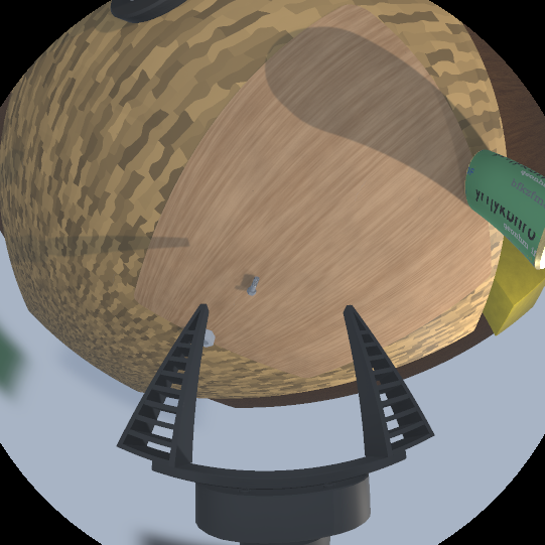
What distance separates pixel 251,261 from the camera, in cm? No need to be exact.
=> 20 centimetres
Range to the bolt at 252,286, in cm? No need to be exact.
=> 22 centimetres
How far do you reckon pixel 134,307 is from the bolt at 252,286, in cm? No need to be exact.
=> 23 centimetres
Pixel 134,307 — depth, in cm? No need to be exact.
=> 28 centimetres
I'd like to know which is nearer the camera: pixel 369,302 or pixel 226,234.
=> pixel 226,234
